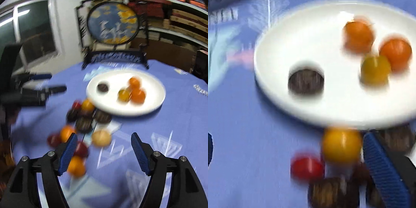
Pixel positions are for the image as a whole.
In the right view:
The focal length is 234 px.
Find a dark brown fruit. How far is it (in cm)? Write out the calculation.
Location: (306, 82)
Endpoints: (288, 81), (324, 81)
Size in the image = 324 - 288 = 36 px
True size ≈ 4.0 cm
Depth = focal length * true size / size in the image = 234 * 4.0 / 36 = 26.0 cm
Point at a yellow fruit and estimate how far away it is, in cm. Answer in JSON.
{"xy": [375, 69], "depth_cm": 25.0}
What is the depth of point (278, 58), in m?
0.317
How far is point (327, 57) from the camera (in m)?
0.322
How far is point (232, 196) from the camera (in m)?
0.196
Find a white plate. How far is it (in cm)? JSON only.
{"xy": [321, 104], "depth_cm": 25.9}
